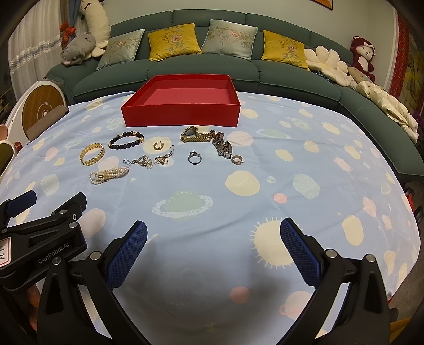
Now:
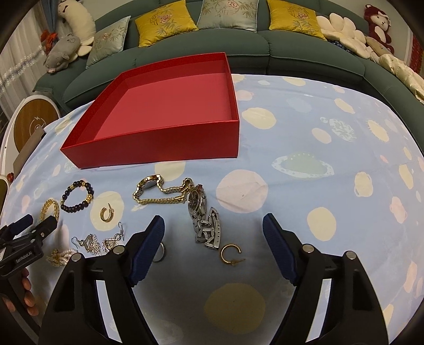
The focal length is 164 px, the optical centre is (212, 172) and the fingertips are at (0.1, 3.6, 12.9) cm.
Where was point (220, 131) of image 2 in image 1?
[229, 110]
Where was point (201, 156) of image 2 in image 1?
[216, 124]
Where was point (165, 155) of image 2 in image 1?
[193, 121]
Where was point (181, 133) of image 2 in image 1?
[206, 108]
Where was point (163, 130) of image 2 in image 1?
[195, 105]
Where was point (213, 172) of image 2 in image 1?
[224, 130]
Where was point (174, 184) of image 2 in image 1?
[203, 134]
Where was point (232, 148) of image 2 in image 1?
[234, 121]
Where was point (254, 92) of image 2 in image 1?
[246, 101]
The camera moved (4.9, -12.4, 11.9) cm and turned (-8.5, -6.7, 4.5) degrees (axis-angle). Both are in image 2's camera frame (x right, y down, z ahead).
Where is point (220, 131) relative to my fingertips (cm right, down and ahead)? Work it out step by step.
Match in image 1: (229, 110)
Lens distortion: too large to triangulate
Estimated depth ≈ 14.0 cm
Right of the camera = (x - centre x) * depth / focal length = (220 - 212) * 14.0 / 164 = 0.7 cm
Down from the camera = (y - centre y) * depth / focal length = (131 - 172) * 14.0 / 164 = -3.5 cm
From the fingertips = (right, down, depth) - fingertips = (0.7, -3.5, 14.0) - (0.1, 3.6, 12.9) = (0.6, -7.1, 1.1) cm
Would closing now pinch that exact spot? no
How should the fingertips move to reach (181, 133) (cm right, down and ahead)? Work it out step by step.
Match in image 1: (206, 108)
Lens distortion: too large to triangulate
Estimated depth ≈ 14.2 cm
Right of the camera = (x - centre x) * depth / focal length = (181 - 212) * 14.2 / 164 = -2.7 cm
Down from the camera = (y - centre y) * depth / focal length = (133 - 172) * 14.2 / 164 = -3.4 cm
From the fingertips = (right, down, depth) - fingertips = (-2.7, -3.4, 14.2) - (0.1, 3.6, 12.9) = (-2.8, -7.0, 1.3) cm
Would closing now pinch that exact spot? no
